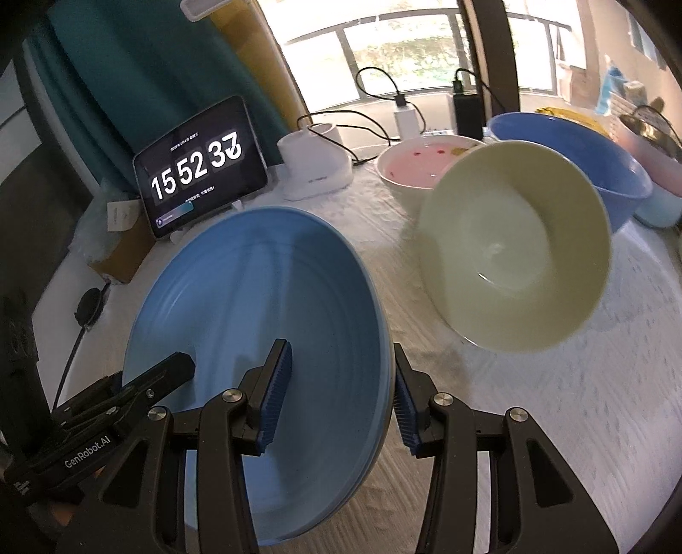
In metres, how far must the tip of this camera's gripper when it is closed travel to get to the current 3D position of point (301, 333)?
0.022

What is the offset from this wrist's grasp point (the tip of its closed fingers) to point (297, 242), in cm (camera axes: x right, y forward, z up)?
(-2.4, 2.3, 5.7)

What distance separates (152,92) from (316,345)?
1.677 ft

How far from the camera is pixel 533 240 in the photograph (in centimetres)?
14.7

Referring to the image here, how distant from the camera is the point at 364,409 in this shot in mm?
95

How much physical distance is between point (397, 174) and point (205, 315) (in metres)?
0.222

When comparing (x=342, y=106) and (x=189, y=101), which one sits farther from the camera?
(x=342, y=106)

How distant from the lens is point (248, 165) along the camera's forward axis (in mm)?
359

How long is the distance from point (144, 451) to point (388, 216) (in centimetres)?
26.9

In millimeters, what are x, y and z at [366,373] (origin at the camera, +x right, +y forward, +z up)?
(12, 101, -39)

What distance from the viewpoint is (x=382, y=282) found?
0.211m

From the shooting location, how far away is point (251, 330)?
0.495 ft

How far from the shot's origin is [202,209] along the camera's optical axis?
37.9 centimetres

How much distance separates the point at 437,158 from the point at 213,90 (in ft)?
1.170

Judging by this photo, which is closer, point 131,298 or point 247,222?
point 247,222

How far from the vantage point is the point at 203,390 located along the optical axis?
0.462 ft

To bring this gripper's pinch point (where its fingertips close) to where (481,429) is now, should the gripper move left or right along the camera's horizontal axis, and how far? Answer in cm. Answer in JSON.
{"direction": "right", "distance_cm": 4.5}

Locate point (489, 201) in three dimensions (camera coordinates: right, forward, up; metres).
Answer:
(0.101, 0.148, 0.051)

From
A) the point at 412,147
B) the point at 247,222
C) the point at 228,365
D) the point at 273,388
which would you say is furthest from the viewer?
the point at 412,147

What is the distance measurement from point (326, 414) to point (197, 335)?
0.111 m

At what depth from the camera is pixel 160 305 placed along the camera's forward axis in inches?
6.71

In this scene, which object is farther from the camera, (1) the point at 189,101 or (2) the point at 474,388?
(1) the point at 189,101

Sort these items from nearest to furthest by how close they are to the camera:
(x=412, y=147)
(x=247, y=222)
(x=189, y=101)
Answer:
(x=247, y=222) → (x=412, y=147) → (x=189, y=101)

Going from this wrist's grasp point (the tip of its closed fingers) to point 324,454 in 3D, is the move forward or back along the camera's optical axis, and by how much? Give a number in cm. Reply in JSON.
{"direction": "back", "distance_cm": 3.5}

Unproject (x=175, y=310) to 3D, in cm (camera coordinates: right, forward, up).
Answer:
(-12.4, 17.3, -2.5)

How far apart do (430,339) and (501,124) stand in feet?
0.669

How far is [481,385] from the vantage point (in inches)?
5.29
